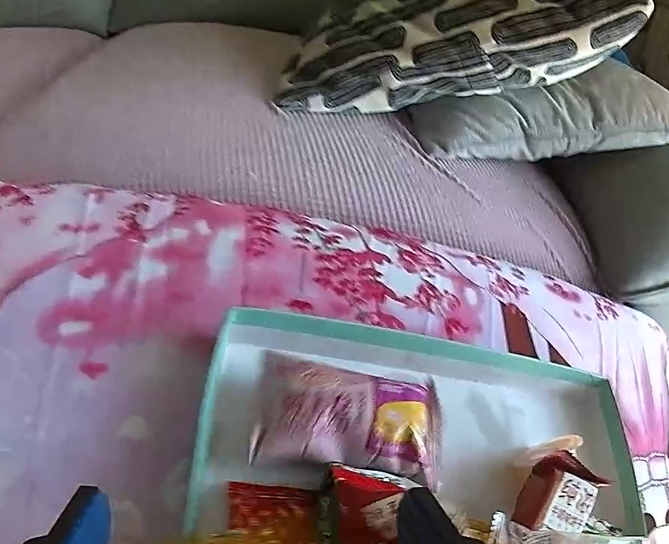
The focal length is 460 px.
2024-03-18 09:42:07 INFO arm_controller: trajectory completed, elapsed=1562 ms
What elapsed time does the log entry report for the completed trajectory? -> 1562 ms
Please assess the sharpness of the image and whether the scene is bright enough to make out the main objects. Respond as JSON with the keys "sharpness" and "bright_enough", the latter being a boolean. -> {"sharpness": "somewhat soft", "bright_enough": true}
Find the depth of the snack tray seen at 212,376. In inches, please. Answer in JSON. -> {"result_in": 8.5}
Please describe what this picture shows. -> The picture shows an open box holding several packaged items on a pink floral-patterned cloth, with a cushioned seat and pillows behind it and dark gripper tips at the lower edge.
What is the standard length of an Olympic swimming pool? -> A standard Olympic swimming pool is 50 metres long.
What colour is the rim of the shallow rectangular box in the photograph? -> The rim of the box is a teal green.
